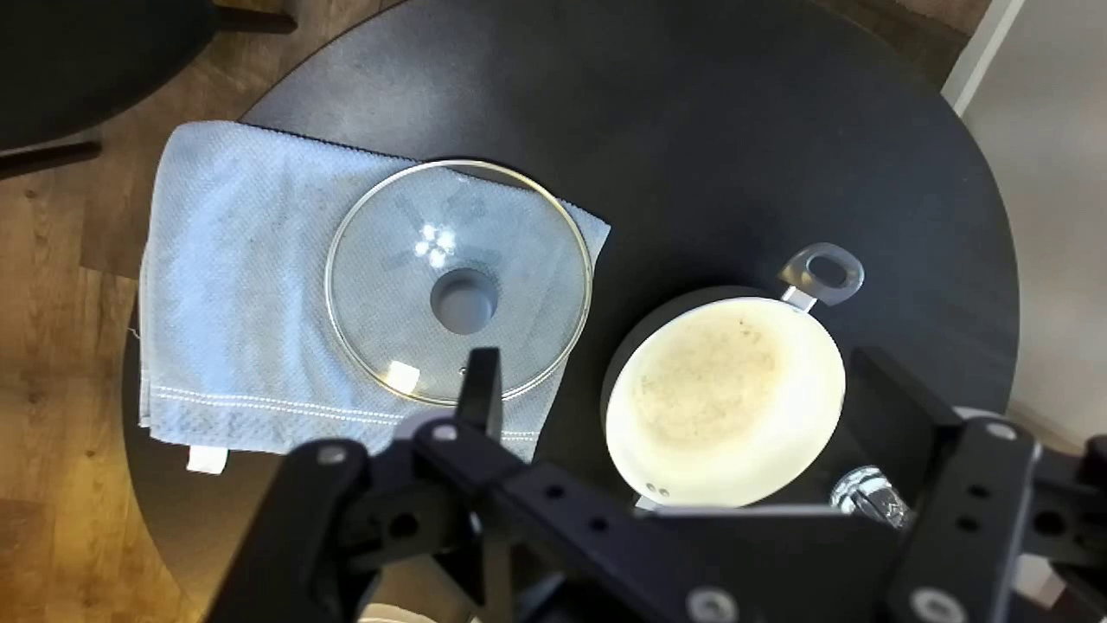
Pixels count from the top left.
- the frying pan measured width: 0.265 m
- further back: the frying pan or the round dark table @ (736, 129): the frying pan
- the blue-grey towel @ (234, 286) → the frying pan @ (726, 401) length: 0.544 m
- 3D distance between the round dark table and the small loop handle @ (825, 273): 0.182 m
